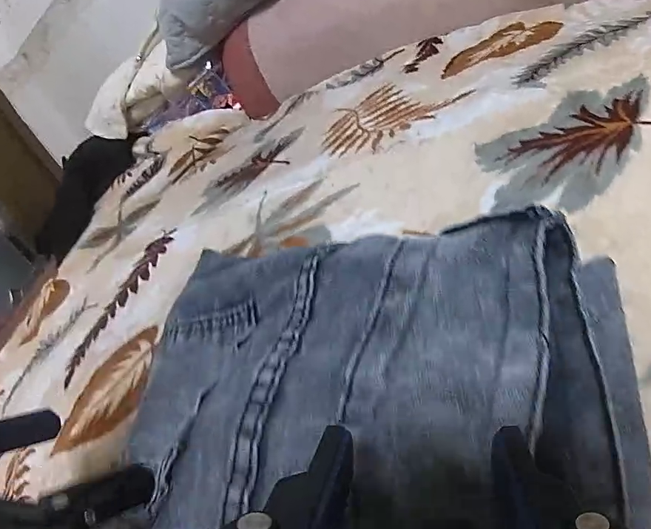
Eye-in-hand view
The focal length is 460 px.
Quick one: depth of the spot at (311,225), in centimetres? 36.6
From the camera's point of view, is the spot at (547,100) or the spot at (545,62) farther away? spot at (545,62)
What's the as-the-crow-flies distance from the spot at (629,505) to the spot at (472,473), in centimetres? 5.1
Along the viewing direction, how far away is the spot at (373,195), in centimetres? 34.9
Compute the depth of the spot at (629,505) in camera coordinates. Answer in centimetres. 9.8
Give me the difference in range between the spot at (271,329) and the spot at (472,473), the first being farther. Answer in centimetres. 7.9
